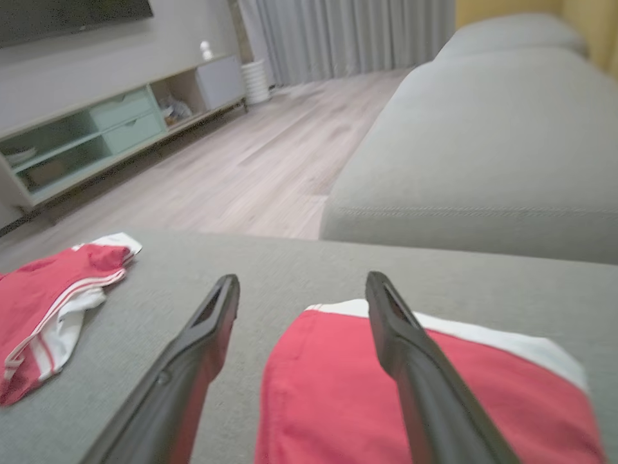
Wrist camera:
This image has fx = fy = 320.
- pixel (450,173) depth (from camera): 485 mm
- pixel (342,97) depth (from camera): 2725 mm
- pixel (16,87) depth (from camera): 1764 mm
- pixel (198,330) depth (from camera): 81 mm
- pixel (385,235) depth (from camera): 482 mm
